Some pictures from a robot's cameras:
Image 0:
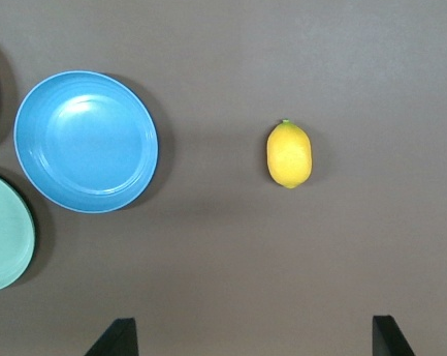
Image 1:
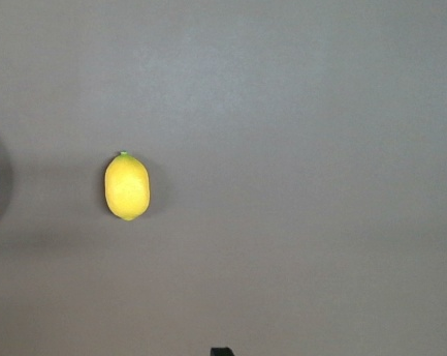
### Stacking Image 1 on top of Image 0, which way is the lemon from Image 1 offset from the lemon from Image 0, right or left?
Left.

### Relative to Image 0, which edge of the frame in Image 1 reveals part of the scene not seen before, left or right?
Right.

